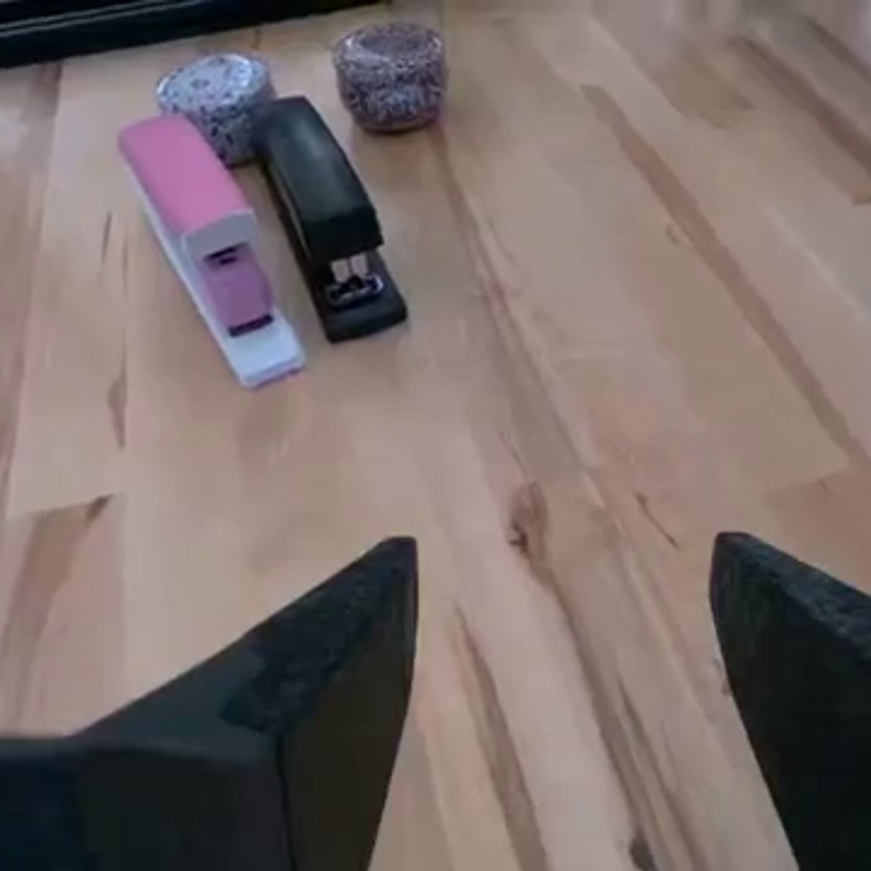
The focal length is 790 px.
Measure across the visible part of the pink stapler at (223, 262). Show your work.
Real size ≈ 12.7 cm
Endpoints: (152, 120), (280, 376)
Size in pixels = √((280 − 152)² + (376 − 120)²) = 286 px
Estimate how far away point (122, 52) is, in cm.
52.2
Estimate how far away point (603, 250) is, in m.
0.372
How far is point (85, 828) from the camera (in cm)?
3.5
